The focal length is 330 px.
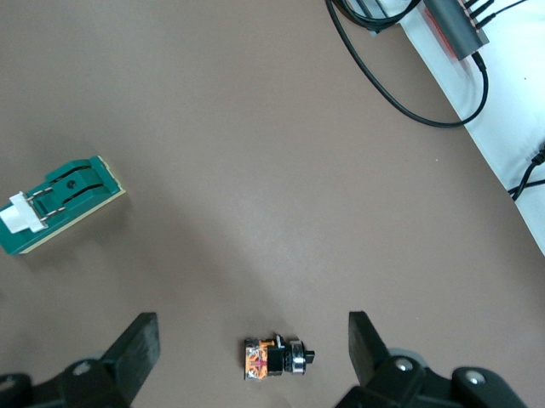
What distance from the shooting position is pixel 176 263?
0.366 metres

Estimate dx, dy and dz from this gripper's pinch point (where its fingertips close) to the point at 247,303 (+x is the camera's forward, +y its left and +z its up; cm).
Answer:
(21.2, 2.0, -5.3)

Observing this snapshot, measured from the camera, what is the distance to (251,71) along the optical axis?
392 millimetres

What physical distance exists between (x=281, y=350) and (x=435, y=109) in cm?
35.4

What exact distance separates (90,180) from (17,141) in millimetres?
108

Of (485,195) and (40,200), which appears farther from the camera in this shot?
(485,195)

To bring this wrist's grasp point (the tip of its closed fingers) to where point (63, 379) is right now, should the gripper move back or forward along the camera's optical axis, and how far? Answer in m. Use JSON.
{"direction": "back", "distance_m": 0.061}

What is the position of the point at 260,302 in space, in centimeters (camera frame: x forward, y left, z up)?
(37.8, 1.7, -11.1)

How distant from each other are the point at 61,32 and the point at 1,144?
13.9cm

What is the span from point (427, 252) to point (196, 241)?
0.284 meters

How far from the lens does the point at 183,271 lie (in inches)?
14.44

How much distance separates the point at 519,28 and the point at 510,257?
1.054 ft

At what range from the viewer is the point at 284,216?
38.8cm

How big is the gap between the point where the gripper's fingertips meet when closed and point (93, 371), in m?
0.075

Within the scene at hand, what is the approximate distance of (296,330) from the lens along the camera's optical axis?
382 millimetres

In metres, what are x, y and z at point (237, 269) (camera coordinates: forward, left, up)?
(0.376, 0.043, -0.073)

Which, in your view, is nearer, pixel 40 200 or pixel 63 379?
pixel 63 379

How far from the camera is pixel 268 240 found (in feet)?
1.258

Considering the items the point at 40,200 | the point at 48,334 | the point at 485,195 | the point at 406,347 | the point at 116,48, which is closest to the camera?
the point at 40,200

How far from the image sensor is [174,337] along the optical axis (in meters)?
0.361

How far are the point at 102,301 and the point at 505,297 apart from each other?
493 mm

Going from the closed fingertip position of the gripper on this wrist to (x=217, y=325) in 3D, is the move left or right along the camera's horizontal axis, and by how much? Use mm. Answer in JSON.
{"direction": "left", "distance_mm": 53}

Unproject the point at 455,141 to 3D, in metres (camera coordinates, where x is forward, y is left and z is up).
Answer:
(0.429, -0.237, 0.084)

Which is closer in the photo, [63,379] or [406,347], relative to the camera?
[63,379]

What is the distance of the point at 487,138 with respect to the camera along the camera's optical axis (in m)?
0.443

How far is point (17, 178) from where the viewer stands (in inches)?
13.62

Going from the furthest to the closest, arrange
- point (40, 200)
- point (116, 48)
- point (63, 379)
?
point (116, 48) → point (40, 200) → point (63, 379)
